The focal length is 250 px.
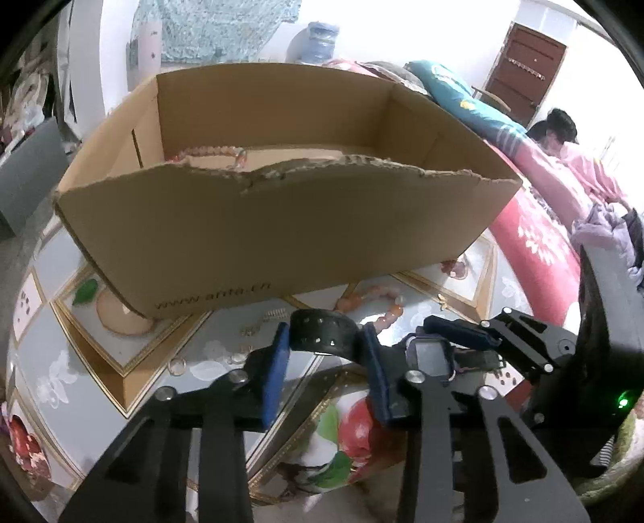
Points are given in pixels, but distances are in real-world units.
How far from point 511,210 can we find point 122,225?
43.5 cm

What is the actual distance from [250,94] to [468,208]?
0.794ft

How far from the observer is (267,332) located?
153mm

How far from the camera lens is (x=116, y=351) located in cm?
11.7

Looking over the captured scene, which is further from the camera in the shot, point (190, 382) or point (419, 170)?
point (190, 382)

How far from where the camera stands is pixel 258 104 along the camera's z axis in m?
0.225

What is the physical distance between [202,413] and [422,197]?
0.136 meters

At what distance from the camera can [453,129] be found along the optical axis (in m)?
0.197

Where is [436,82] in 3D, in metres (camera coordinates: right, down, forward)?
(0.375, -0.625, 0.576)

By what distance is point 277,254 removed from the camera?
0.122m

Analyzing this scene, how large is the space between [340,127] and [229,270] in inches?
10.18

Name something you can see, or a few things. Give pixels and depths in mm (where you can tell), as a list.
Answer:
- box [262,225]: 100 mm
- red quilted bed [535,241]

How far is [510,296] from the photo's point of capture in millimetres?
219

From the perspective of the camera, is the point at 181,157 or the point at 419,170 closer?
the point at 419,170

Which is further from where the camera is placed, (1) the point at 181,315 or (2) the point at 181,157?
(2) the point at 181,157

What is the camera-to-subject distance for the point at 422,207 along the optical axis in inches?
5.05

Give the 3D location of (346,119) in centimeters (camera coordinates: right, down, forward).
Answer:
(3.1, -19.6, 27.6)

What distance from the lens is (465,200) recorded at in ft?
0.446
